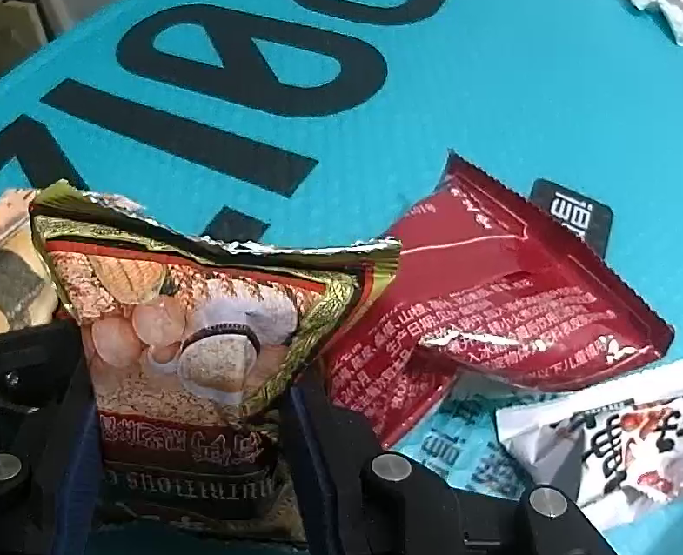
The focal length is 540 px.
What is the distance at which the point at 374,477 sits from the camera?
0.079m

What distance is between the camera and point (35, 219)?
0.101 metres

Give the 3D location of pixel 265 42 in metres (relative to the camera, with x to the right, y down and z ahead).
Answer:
(-0.039, -0.136, 0.287)

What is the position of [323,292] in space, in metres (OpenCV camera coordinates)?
(-0.003, 0.003, 0.101)

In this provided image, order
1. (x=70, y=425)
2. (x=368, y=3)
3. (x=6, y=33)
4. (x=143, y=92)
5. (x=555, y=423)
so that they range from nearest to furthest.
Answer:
(x=70, y=425), (x=555, y=423), (x=143, y=92), (x=368, y=3), (x=6, y=33)

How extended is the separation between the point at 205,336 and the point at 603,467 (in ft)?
0.355

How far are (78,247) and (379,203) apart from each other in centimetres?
13.7

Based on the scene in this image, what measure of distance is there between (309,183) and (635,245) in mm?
142

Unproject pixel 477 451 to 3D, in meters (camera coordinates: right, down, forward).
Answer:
(0.044, 0.054, 0.158)

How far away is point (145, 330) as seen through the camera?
92 millimetres

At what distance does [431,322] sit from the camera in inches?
5.01

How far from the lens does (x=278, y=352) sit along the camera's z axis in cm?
9.8

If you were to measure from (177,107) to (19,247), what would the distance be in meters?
0.119

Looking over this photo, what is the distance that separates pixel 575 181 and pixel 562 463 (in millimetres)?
128

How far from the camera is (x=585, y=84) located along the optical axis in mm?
257

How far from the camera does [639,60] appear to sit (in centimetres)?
26.9

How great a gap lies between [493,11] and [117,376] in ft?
1.020

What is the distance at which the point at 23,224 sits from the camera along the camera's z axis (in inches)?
7.00

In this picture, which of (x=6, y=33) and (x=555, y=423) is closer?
(x=555, y=423)

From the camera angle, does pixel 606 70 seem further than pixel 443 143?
Yes

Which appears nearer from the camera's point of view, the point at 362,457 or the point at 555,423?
the point at 362,457

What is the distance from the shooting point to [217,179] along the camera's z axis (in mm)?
224

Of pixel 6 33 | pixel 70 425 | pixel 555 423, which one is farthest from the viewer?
pixel 6 33
